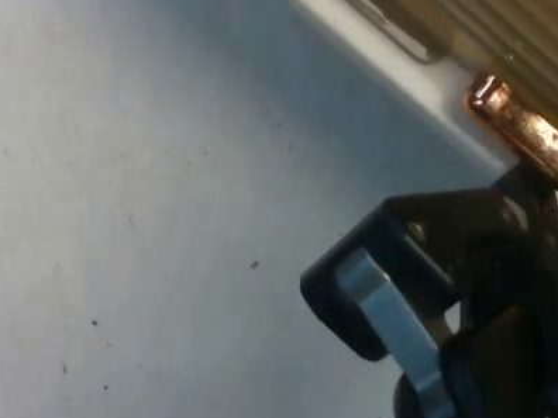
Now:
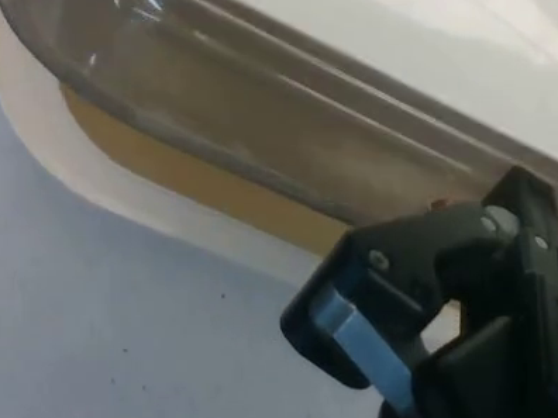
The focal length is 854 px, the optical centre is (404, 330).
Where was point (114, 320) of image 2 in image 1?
[93, 269]
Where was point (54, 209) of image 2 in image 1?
[55, 82]
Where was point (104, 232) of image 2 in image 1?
[116, 133]
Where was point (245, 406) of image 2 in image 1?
out of view
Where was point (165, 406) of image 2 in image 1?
out of view
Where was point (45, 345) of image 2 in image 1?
out of view
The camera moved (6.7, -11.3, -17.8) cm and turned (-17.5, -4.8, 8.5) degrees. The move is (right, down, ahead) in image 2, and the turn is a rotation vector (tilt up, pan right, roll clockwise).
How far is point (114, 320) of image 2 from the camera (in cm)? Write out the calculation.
In image 1: (93, 269)
Lens distortion: small
Corrected for the turn = (93, 269) rotated by (17.5, 4.8, -8.5) degrees = (130, 44)
Disparity in y = 44 - 320 = -276 px
Pixels from centre = 44 - 330 = -286 px
Depth = (focal length * move down - pixels from centre * move ahead) / disparity = (854 * (-11.3) - (-286) * (-17.8)) / (-276) = (-9650.2 - 5090.8) / (-276) = -14741 / (-276) = 53.4 cm
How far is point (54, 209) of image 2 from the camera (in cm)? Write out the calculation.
In image 1: (55, 82)
Lens distortion: small
Corrected for the turn = (55, 82) rotated by (17.5, 4.8, -8.5) degrees = (38, -164)
Disparity in y = -164 - 209 = -373 px
Pixels from centre = -164 - 330 = -494 px
Depth = (focal length * move down - pixels from centre * move ahead) / disparity = (854 * (-11.3) - (-494) * (-17.8)) / (-373) = (-9650.2 - 8793.2) / (-373) = -18443.4 / (-373) = 49.4 cm
